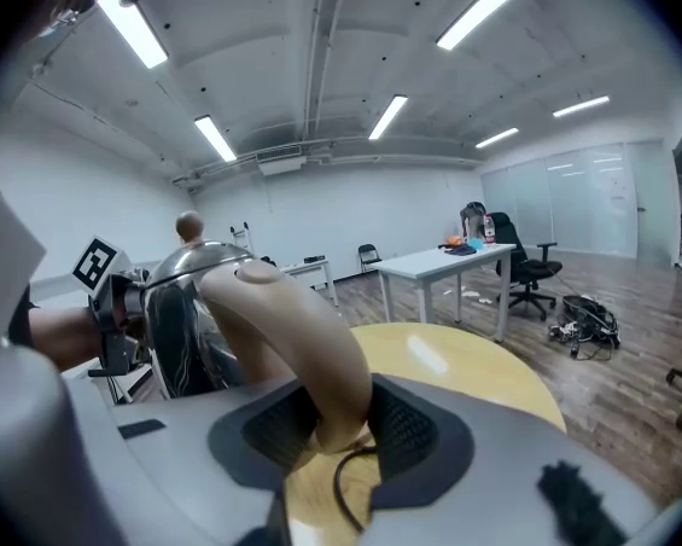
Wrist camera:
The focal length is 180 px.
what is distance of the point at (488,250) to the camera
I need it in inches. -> Around 37.4 inches.
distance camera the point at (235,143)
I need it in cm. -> Around 296.8 centimeters.
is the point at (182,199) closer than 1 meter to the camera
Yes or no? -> No.
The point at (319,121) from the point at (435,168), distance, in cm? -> Around 356.4 centimeters.
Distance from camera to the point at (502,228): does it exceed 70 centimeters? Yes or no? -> Yes.
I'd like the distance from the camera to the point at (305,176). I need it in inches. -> Around 160.3 inches.
